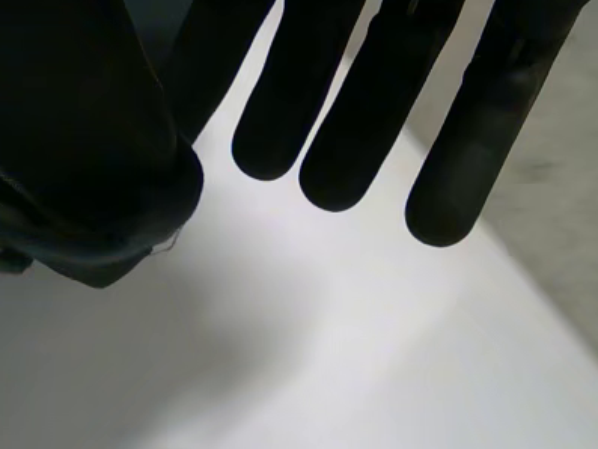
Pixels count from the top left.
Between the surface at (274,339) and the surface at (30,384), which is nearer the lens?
Going with the surface at (30,384).
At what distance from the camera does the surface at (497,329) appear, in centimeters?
I'd estimate 41.1 cm.
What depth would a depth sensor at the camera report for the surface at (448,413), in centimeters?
27.8 cm, roughly.
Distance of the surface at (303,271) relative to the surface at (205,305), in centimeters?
Looks like 7.1 cm.
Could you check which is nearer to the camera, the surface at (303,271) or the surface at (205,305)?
Closer: the surface at (205,305)
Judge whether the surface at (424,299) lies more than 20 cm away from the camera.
yes
